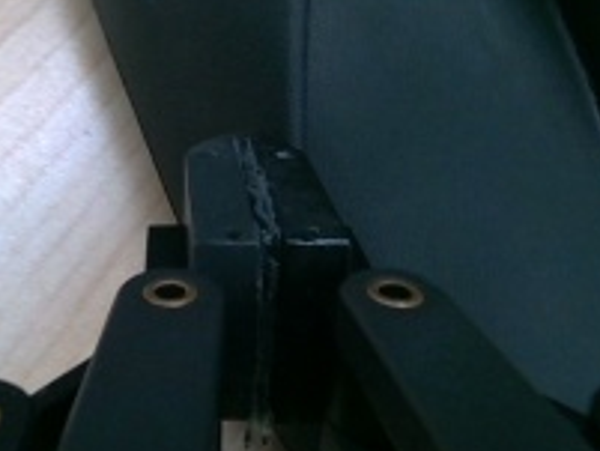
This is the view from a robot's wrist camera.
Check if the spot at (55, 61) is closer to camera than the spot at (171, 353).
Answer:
no
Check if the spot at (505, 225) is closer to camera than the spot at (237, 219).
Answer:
no
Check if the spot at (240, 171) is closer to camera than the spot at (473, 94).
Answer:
yes
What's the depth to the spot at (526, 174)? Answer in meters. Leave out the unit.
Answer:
0.173
